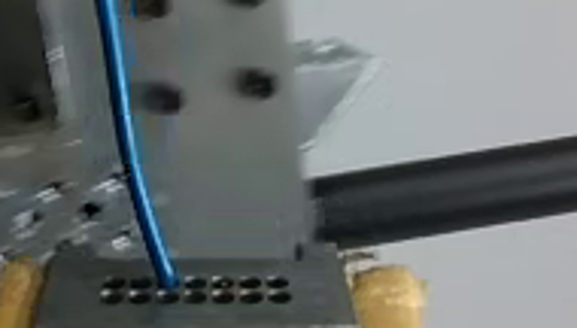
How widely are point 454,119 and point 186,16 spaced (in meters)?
0.12

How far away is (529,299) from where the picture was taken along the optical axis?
14.86 inches

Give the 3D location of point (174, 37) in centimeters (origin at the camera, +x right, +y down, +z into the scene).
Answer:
(-3.5, -3.9, 28.0)

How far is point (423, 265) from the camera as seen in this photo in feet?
1.18

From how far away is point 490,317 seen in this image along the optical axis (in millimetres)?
375

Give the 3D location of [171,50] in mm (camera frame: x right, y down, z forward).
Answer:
(-36, -35, 280)

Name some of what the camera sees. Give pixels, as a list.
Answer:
- blue cable (107,34)
- black connector (192,323)

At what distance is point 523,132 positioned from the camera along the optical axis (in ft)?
1.20

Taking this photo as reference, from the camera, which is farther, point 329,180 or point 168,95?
point 329,180

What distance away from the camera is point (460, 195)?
35.6cm

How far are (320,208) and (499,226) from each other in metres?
0.07

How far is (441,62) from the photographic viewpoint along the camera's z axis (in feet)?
1.14

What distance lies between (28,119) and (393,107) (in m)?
0.14

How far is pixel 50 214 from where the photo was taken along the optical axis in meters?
0.28

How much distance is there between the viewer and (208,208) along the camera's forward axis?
0.976 feet

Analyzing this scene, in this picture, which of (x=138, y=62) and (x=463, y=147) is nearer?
(x=138, y=62)

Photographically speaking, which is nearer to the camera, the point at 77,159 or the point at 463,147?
the point at 77,159

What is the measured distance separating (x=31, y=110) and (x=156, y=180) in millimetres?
47
